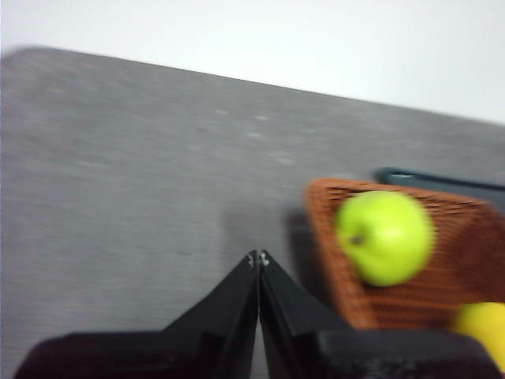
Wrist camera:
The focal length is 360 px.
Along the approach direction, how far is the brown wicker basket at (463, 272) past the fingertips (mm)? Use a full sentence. Looking down the gripper's axis, the fingertips are behind the brown wicker basket at (463, 272) by 174 mm.
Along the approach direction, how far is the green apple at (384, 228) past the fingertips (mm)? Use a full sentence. Looking down the gripper's axis, the fingertips are behind the green apple at (384, 228) by 110 mm.
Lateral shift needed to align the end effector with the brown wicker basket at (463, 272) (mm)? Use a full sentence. The side-to-side move that centers the gripper on the brown wicker basket at (463, 272) is 192 mm right.
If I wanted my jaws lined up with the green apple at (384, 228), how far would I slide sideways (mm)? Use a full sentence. I need to move sideways to line up with the green apple at (384, 228), and the move is 88 mm right.
